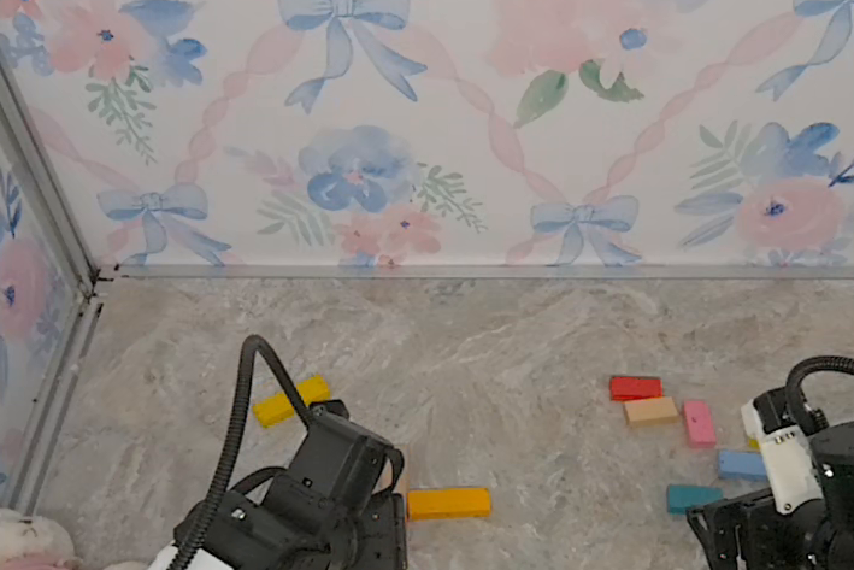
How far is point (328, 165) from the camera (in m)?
1.131
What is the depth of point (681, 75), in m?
1.037
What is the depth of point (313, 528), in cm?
61.6
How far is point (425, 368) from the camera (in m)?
1.127
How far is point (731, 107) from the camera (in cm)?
106.6
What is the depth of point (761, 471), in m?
0.692
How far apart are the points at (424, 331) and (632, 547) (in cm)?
38.4
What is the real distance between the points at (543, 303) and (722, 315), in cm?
23.4
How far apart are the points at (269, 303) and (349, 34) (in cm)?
36.9
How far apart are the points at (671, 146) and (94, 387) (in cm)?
77.2
